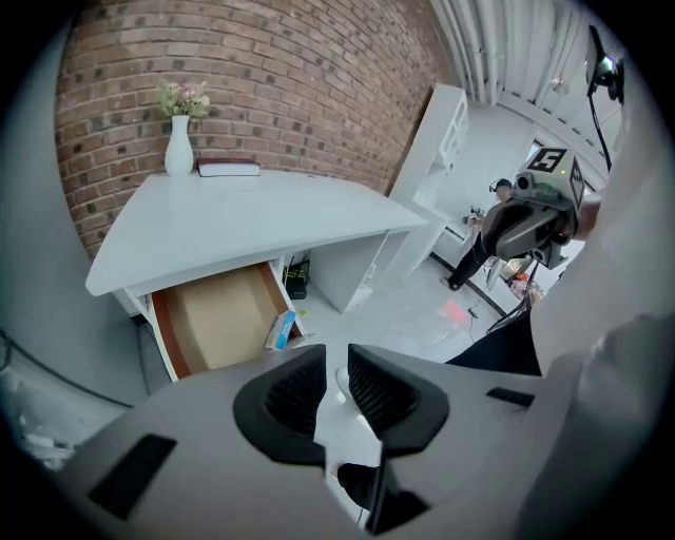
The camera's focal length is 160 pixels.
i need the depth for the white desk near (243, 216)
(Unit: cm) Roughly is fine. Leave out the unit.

33

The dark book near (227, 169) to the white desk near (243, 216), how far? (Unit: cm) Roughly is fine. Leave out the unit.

37

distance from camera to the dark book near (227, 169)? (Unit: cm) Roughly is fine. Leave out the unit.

48

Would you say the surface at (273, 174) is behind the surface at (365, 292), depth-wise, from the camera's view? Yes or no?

No

